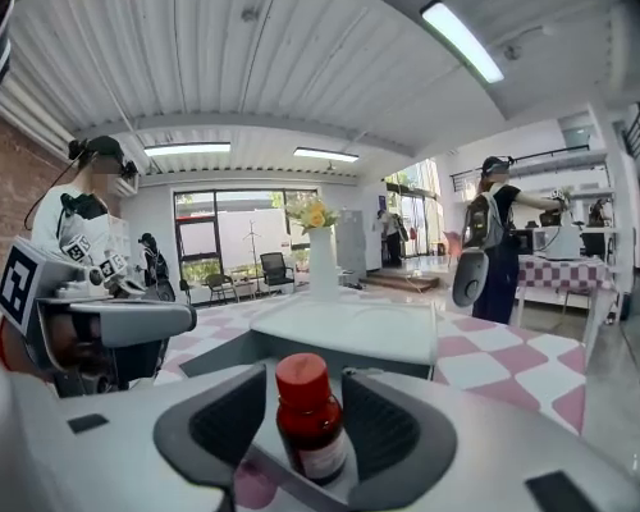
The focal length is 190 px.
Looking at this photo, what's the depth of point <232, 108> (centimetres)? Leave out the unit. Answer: 204.9
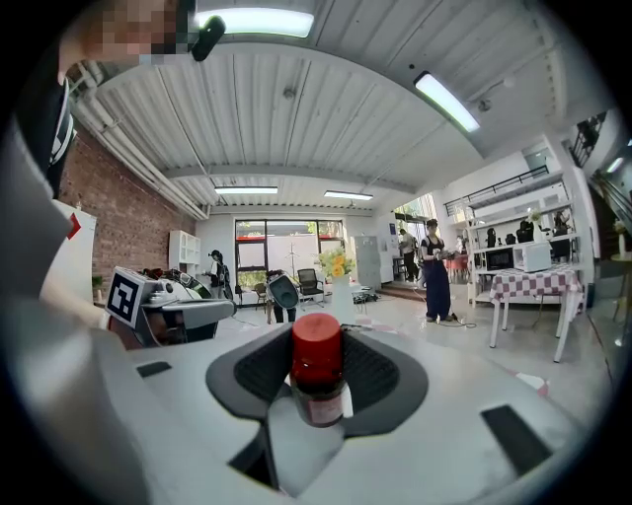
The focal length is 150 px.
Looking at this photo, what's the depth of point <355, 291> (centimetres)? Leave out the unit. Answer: 197.1
